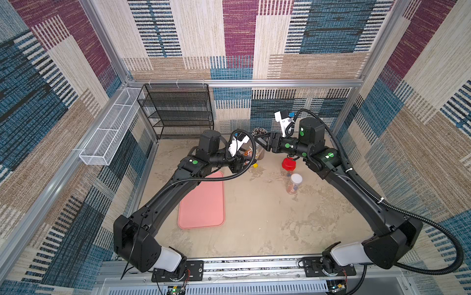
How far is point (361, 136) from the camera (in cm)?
99.8
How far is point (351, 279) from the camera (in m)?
0.740
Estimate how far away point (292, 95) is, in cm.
106.3
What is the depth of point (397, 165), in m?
0.777
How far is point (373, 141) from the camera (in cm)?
91.7
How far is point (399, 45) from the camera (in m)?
0.752
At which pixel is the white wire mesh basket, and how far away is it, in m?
(100, 150), 0.713 m
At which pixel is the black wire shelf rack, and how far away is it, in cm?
(173, 110), 111.5 cm
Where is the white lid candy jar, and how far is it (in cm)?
(292, 188), 93.8 cm
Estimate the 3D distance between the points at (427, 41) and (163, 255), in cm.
110.2
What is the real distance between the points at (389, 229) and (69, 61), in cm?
105.0
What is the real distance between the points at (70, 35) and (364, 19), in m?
1.120
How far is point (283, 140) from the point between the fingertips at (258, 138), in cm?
11.1
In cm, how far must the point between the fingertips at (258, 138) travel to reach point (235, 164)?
13.7
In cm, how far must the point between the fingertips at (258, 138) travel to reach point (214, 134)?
18.1
